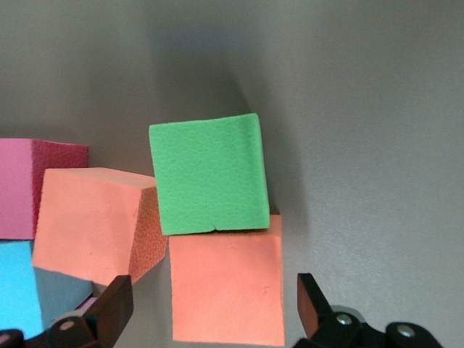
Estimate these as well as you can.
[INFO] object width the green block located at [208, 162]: 0.055 m
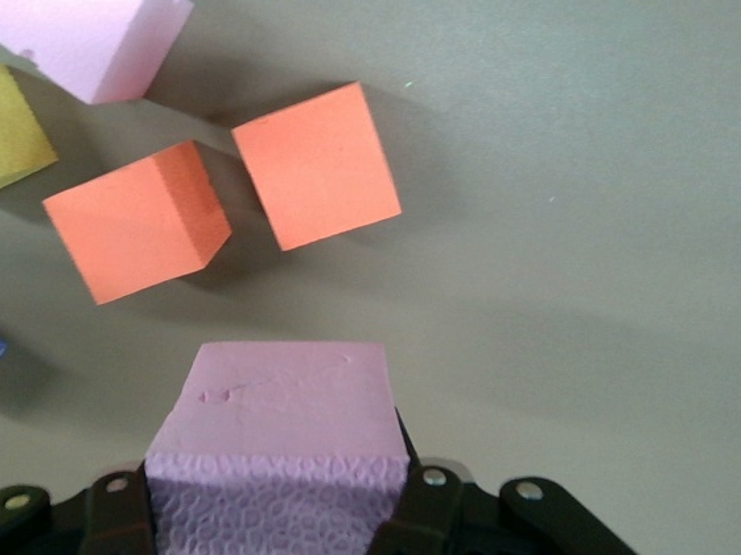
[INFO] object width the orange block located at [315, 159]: 0.060 m
